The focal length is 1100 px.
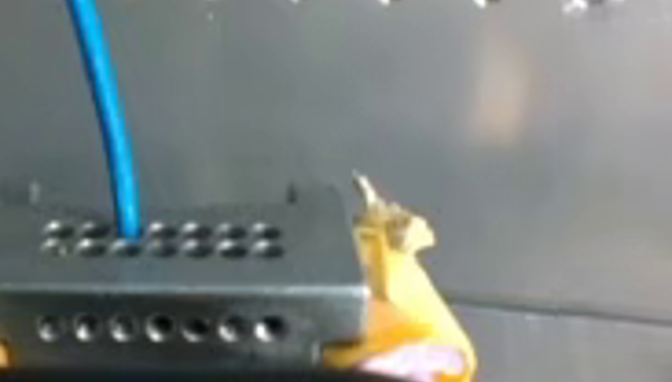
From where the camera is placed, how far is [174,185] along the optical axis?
0.266 metres

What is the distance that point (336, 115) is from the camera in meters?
0.256

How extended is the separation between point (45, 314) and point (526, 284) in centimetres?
16.3

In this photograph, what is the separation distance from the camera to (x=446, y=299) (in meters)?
0.261

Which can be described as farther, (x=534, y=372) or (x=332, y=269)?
(x=534, y=372)

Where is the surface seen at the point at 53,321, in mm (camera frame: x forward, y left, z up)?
(111, 29, -14)

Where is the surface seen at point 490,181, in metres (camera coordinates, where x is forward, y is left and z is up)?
(0.254, -0.034, 0.002)

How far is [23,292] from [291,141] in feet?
0.499

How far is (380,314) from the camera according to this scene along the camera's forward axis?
12.0 cm

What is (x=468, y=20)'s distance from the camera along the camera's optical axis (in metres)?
0.247

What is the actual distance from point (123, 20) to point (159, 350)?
15.9 centimetres

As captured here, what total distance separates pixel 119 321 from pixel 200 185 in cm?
15.4

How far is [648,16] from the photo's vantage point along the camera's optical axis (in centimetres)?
24.1

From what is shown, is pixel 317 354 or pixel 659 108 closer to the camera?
pixel 317 354

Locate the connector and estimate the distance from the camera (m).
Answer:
[156, 262], 0.115 m

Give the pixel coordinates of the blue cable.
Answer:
[93,12]

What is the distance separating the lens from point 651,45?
242mm

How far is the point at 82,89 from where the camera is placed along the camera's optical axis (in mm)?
265
